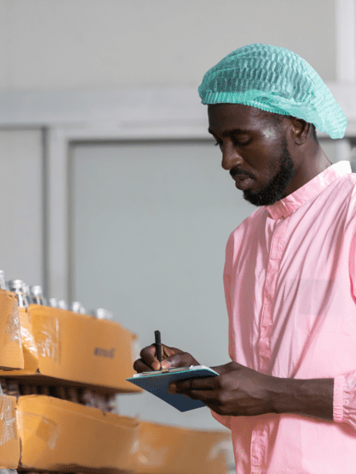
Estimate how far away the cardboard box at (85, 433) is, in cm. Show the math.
Edge pixels: (17, 430), (136, 435)
Actual span ~ 19.2 cm
Span in pixels = sqrt((136 - 17)**2 + (435 - 430)**2) = 119 px
Focal length ~ 2070 px
Depth = focal length * actual span / span in pixels = 2070 * 19.2 / 119 = 334.0 cm
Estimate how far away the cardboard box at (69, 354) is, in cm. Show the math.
Edge pixels: (2, 371), (139, 391)
Actual span ~ 23.3 cm
Span in pixels = sqrt((139 - 2)**2 + (391 - 371)**2) = 138 px
Depth = focal length * actual span / span in pixels = 2070 * 23.3 / 138 = 349.5 cm
